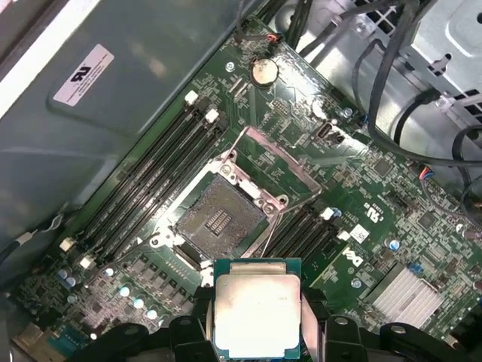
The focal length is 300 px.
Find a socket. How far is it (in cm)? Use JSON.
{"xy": [218, 219], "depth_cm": 24.3}
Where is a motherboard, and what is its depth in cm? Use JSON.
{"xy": [376, 197], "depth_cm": 24.7}
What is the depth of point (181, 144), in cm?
24.1
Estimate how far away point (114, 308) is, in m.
0.248
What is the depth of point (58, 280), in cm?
24.7
